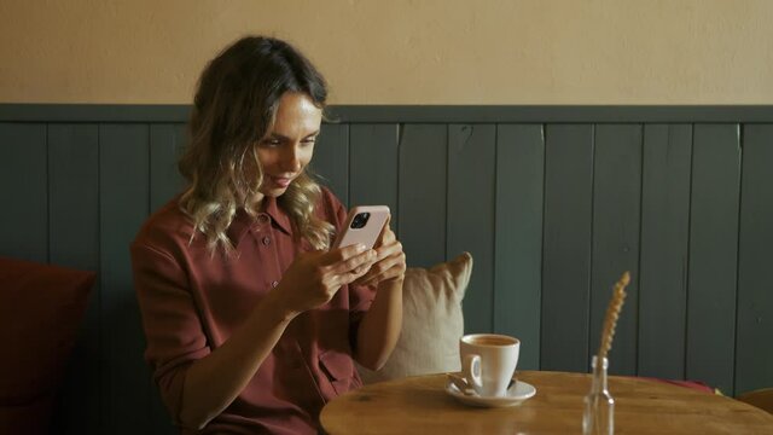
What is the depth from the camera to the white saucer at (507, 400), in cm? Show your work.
Edge pixels: (447, 393), (536, 391)
True size across the line of sight ≈ 12.6 cm
Apparent size = √((536 − 447)² + (393 − 391)²) = 89 px
Focal length ≈ 780 px
Depth = focal length × true size ÷ apparent size = 780 × 12.6 ÷ 89 = 110.4 cm
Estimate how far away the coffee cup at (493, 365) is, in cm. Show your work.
Edge pixels: (489, 333), (489, 397)
True size across the line of sight ≈ 9.0 cm
Apparent size = 397 − 333 = 64 px
Depth = focal length × true size ÷ apparent size = 780 × 9.0 ÷ 64 = 109.7 cm
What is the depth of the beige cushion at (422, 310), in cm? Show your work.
Edge pixels: (468, 252), (364, 382)
True size across the line of sight ≈ 38.3 cm
Apparent size = √((468 − 364)² + (382 − 252)²) = 166 px
Depth = focal length × true size ÷ apparent size = 780 × 38.3 ÷ 166 = 180.0 cm
